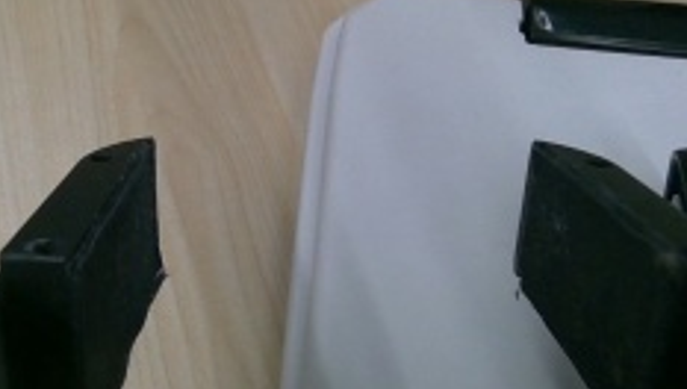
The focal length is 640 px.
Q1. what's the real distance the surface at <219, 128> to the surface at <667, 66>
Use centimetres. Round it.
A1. About 13 centimetres

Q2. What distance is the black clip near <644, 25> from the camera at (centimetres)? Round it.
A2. About 18 centimetres

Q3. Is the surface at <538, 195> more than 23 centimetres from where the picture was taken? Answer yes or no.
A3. No

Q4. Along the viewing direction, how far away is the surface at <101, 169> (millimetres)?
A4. About 87 millimetres

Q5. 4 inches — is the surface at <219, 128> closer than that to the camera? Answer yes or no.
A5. No

